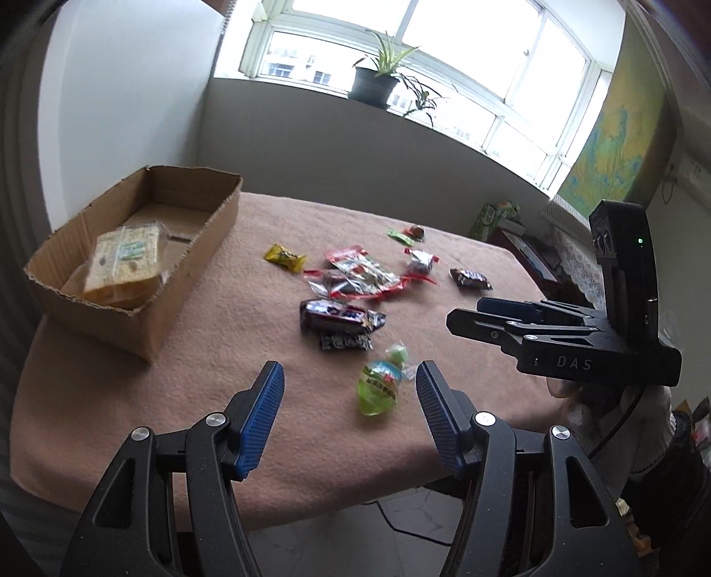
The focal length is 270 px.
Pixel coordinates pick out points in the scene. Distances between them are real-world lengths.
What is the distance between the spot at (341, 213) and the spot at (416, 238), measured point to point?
Approximately 5.4 inches.
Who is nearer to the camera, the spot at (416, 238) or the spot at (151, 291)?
The spot at (151, 291).
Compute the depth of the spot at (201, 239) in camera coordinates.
Approximately 8.5 inches.
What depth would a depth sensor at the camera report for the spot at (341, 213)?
Approximately 17.8 inches.
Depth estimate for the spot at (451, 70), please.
Approximately 44.0 inches.
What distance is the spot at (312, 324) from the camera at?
Approximately 9.6 inches.
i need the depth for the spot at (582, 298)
Approximately 37.9 inches.
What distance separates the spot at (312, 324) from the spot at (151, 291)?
Approximately 5.8 inches.
